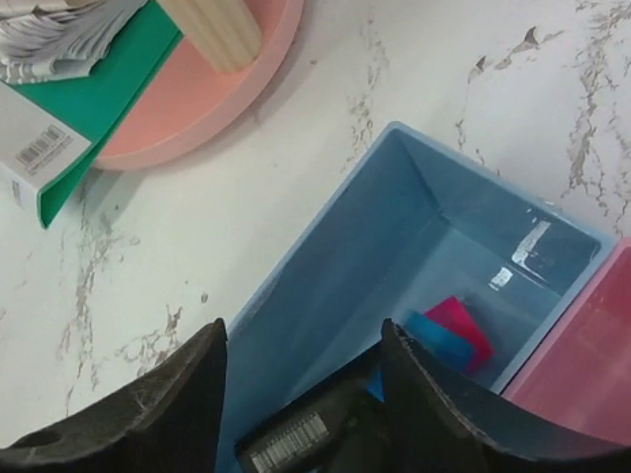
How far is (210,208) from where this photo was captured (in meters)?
0.269

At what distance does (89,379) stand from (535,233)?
0.218 metres

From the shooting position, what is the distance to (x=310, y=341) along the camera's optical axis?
212mm

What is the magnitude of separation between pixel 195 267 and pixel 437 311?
0.405 feet

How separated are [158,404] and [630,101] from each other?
21.8 centimetres

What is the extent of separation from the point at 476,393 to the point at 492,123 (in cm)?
16.7

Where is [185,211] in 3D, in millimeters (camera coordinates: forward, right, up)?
(273, -67, 13)

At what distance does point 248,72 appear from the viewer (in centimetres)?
25.1

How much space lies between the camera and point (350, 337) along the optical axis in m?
0.222

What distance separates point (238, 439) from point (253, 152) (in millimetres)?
138

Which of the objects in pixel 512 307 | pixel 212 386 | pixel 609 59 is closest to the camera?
pixel 212 386

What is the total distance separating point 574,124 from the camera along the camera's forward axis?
0.222 metres

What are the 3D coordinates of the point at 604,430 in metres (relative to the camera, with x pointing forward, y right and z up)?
(0.182, 0.101, -0.068)

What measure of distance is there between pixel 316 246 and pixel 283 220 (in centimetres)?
8.0

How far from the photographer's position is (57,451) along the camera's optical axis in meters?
0.064

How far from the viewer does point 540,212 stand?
14.5 centimetres

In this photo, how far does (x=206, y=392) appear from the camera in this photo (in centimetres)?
11.8

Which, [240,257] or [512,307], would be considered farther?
[240,257]

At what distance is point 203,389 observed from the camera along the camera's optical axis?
11.6 centimetres

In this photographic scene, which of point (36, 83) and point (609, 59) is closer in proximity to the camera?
point (609, 59)

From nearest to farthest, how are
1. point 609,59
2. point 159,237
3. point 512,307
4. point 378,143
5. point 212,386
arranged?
point 212,386 < point 378,143 < point 512,307 < point 609,59 < point 159,237

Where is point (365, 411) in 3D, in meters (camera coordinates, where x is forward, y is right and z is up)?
(0.188, 0.018, -0.063)
